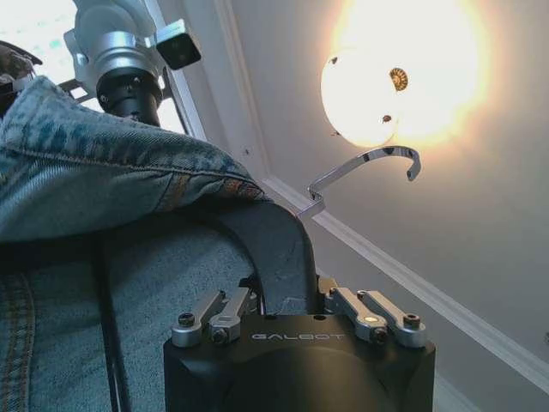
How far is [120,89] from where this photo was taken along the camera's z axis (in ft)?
1.154

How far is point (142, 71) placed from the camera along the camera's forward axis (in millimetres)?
364

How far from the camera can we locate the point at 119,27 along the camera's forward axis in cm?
38.3

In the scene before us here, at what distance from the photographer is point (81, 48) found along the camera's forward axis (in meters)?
0.395

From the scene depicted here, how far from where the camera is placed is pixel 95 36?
38.3 centimetres
